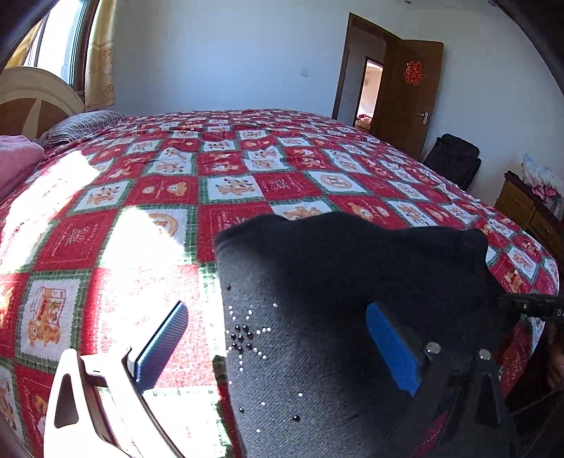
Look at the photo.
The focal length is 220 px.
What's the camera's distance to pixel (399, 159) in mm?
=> About 597 mm.
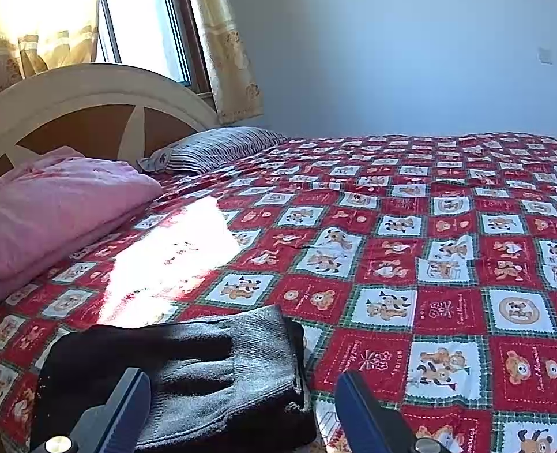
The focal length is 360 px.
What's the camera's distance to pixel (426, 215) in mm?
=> About 634 mm.
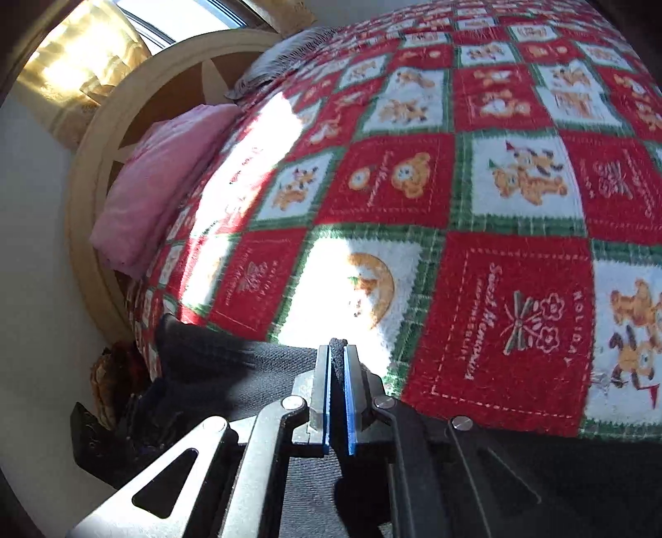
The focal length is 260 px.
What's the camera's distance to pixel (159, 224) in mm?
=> About 486 mm.
